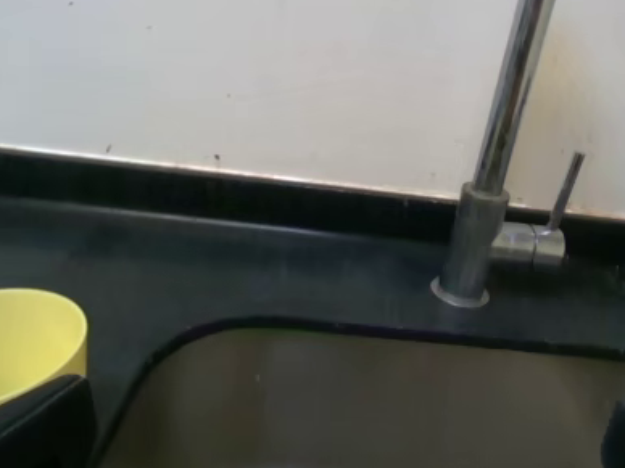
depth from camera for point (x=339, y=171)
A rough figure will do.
The camera is separated from point (x=339, y=171) by 46 cm.
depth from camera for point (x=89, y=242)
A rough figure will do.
The camera is separated from point (x=89, y=242) by 42 cm.
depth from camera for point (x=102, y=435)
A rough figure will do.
The camera is separated from point (x=102, y=435) by 26 cm.
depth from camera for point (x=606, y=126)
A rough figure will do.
The camera is separated from point (x=606, y=126) by 42 cm.
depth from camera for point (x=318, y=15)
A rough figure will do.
The camera is separated from point (x=318, y=15) by 41 cm.
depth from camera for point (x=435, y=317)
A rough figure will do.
The camera is separated from point (x=435, y=317) by 36 cm.
